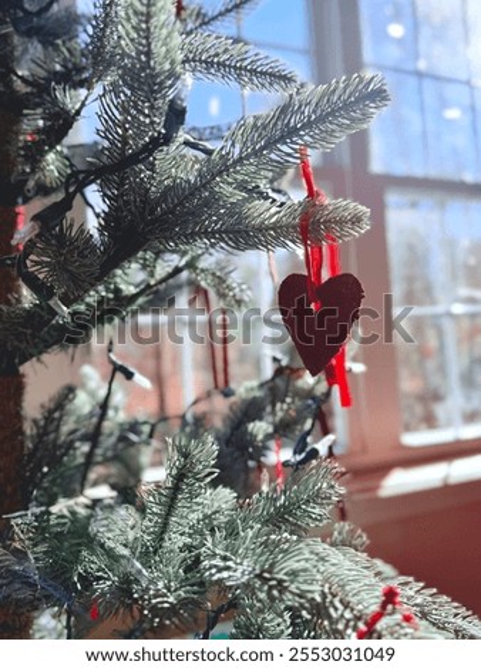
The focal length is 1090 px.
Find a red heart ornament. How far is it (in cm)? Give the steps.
Pixel: (320, 321)
Edges: (306, 368), (333, 276)
Apparent span = √((333 − 306)² + (368 − 276)²) = 96 px
Physical span ≈ 5.6 cm
Distance = focal length × physical span ÷ apparent span = 1090 × 5.6 ÷ 96 = 63.6 cm
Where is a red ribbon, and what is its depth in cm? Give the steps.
Pixel: (316, 275)
Edges: (302, 147), (342, 405)
Apparent span = √((342 − 302)² + (405 − 147)²) = 261 px
Physical span ≈ 15.9 cm
Distance = focal length × physical span ÷ apparent span = 1090 × 15.9 ÷ 261 = 66.4 cm
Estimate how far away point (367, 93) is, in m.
0.585
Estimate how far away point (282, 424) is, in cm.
77.5
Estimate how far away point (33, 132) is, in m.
0.703
